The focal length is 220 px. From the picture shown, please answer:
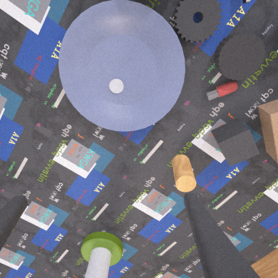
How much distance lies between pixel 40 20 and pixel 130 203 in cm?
33.6

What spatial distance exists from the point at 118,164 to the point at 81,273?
13.15 inches

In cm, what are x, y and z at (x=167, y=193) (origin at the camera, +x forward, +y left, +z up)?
(41.6, -5.3, -10.4)

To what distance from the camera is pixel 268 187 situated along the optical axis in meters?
0.400

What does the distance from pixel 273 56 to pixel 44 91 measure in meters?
0.334

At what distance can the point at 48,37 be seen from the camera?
30.6cm

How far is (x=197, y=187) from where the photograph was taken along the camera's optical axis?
0.406 meters

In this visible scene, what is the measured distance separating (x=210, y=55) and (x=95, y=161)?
0.251m

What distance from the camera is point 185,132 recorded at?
0.359m

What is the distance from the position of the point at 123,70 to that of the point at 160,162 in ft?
0.544

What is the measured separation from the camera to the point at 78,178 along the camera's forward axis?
0.410 m

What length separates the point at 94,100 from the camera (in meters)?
0.333

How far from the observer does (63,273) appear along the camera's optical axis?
0.538 metres

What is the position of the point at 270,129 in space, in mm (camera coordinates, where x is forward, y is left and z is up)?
(316, -188, 14)

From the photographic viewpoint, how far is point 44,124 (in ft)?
1.195

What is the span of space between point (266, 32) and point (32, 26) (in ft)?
1.035

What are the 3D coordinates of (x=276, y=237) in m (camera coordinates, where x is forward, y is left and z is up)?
(0.453, -0.282, -0.203)

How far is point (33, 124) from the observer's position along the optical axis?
1.198 feet
